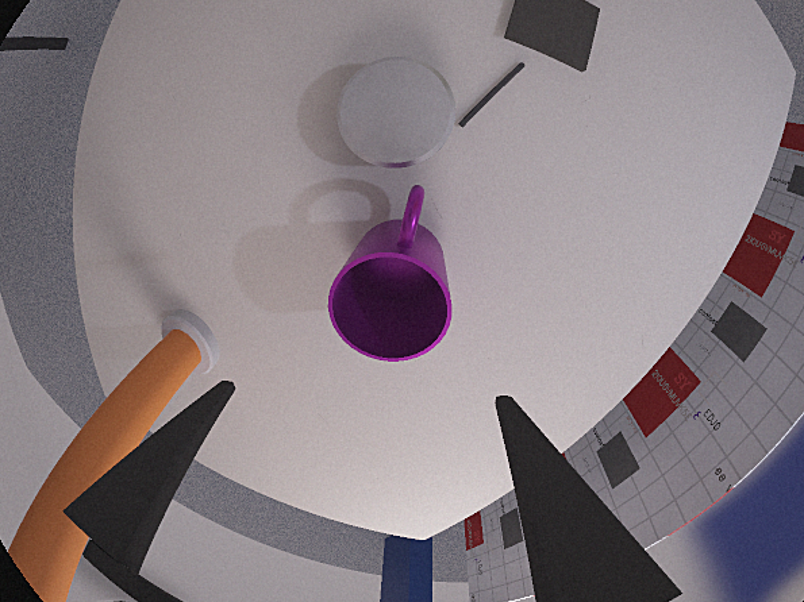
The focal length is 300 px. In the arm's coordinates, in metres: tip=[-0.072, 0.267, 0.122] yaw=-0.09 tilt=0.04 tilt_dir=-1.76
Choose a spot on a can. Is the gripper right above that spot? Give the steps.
Can: at (396, 112)
Where the gripper would land: (399, 235)
Error right in the image ≈ 0.001 m
Error up in the image ≈ 0.099 m
Image right, in the arm's axes = (cos(yaw), sin(yaw)) = (cos(-0.09), sin(-0.09)) = (0.996, -0.090)
Image up, in the arm's axes = (-sin(yaw), cos(yaw)) = (0.090, 0.996)
Move = error right × image right + error up × image up = 0.001 × (0.996, -0.090) + 0.099 × (0.090, 0.996) = (0.010, 0.099) m
Target = tip + move = (-0.072, 0.267) + (0.010, 0.099) = (-0.062, 0.366) m
Distance to move = √(0.010² + 0.099²) = 0.100 m
Lined up (within 0.02 m)? 0.100 ≥ 0.02, so no
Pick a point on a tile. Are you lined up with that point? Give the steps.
Tile: at (553, 22)
Where the gripper would land: (399, 235)
Error right in the image ≈ 0.125 m
Error up in the image ≈ 0.199 m
Image right, in the arm's axes = (cos(yaw), sin(yaw)) = (cos(-0.09), sin(-0.09)) = (0.996, -0.090)
Image up, in the arm's axes = (-sin(yaw), cos(yaw)) = (0.090, 0.996)
Move = error right × image right + error up × image up = 0.125 × (0.996, -0.090) + 0.199 × (0.090, 0.996) = (0.142, 0.187) m
Target = tip + move = (-0.072, 0.267) + (0.142, 0.187) = (0.070, 0.454) m
Distance to move = √(0.142² + 0.187²) = 0.235 m
Lined up (within 0.02 m)? 0.235 ≥ 0.02, so no
